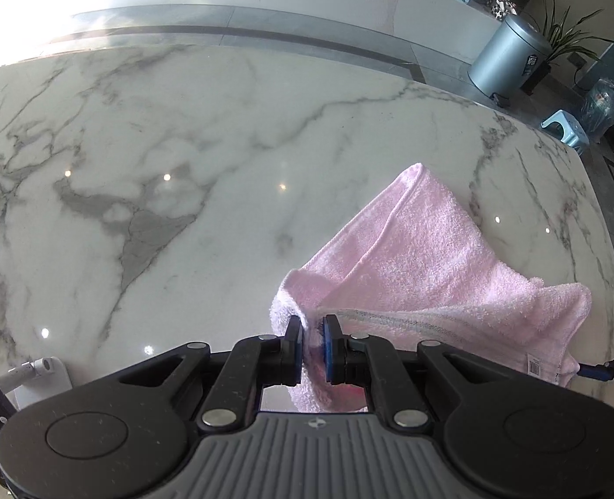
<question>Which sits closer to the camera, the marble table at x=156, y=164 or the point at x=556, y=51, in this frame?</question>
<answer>marble table at x=156, y=164</answer>
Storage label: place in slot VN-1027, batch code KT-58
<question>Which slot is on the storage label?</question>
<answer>The slot on the label is VN-1027.</answer>
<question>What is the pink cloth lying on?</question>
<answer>The pink cloth is lying on a marble surface.</answer>
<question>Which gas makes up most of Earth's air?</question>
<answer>Nitrogen</answer>
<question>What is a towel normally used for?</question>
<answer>Drying things</answer>
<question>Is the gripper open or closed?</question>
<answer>The gripper is closed, with its fingertips nearly together.</answer>
